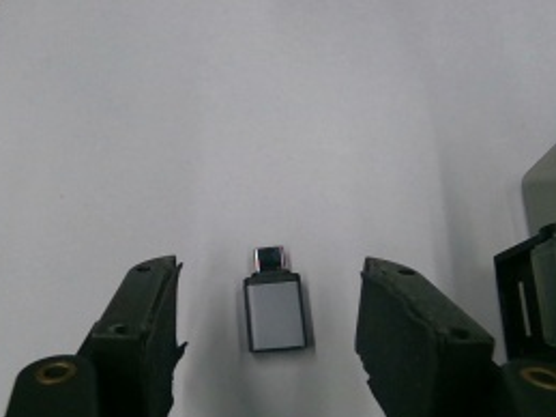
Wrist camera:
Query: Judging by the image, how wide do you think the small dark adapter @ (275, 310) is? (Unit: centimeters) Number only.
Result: 1.4
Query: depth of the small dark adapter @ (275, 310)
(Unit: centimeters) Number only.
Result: 11.4
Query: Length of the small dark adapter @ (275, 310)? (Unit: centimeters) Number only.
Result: 2.7
